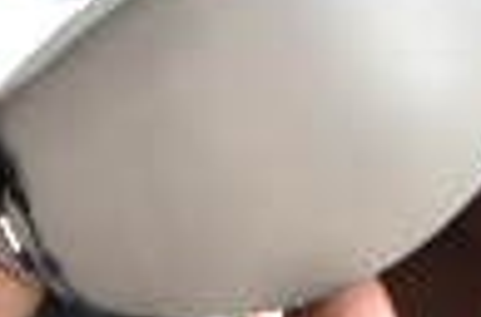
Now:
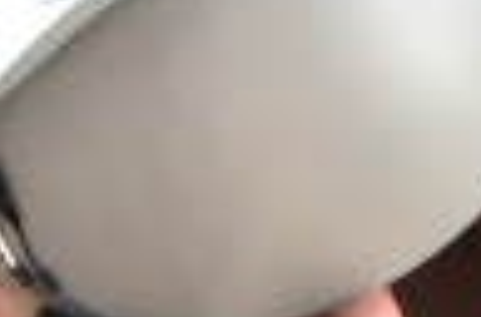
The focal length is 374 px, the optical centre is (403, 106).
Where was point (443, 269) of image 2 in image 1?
[435, 269]
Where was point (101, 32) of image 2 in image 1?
[110, 30]
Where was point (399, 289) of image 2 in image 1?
[390, 283]
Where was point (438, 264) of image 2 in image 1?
[428, 262]
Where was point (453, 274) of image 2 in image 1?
[446, 275]
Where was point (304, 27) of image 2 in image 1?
[294, 29]
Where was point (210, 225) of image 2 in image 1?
[207, 215]
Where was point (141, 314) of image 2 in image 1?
[140, 305]
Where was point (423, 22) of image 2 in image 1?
[404, 23]
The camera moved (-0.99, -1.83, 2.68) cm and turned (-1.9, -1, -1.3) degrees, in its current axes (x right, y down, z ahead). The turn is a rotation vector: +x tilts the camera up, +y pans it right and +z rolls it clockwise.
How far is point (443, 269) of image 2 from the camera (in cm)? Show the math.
Same point in image 1: (435, 269)
Lens distortion: too large to triangulate
Depth by eye ~ 95.1 cm
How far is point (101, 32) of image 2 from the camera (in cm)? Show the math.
Same point in image 1: (110, 30)
Lens distortion: too large to triangulate
Depth by eye ~ 23.0 cm
